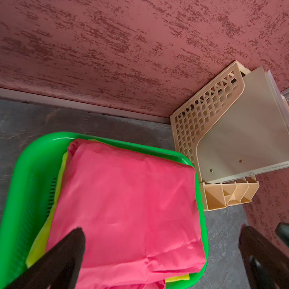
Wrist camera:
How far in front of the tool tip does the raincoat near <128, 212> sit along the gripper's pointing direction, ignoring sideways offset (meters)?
0.129 m

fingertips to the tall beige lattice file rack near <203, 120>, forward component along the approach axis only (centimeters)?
39.1 cm

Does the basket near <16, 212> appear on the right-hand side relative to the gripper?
No

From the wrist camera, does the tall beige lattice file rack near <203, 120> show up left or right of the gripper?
Right

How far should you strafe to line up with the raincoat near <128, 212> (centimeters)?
5.8 cm to the left

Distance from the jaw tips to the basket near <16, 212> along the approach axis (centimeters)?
9.1 cm

